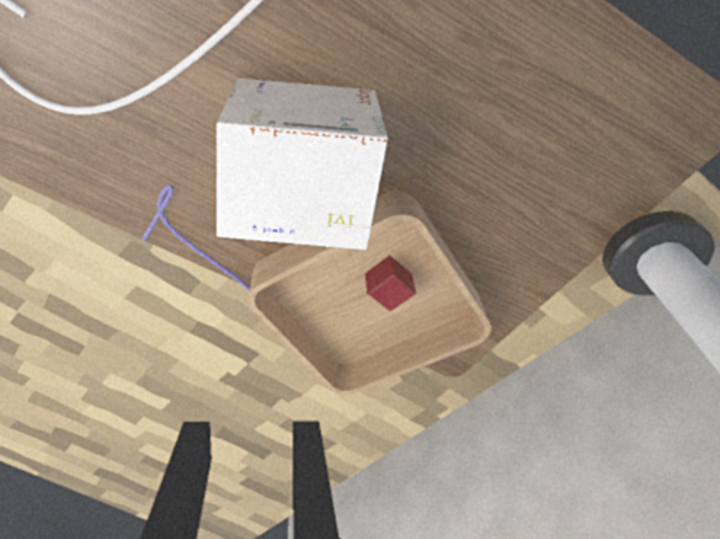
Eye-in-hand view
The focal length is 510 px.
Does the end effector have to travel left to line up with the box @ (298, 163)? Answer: Nope
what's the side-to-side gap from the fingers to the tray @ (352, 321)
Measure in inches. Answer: That's 3 in to the right.
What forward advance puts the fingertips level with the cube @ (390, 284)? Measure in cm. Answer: 33 cm forward.
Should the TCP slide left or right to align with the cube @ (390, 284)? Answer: For the cube @ (390, 284), it's right.
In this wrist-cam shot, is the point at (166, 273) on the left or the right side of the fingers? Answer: Left, judging by the image.
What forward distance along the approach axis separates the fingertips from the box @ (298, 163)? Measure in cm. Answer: About 23 cm.
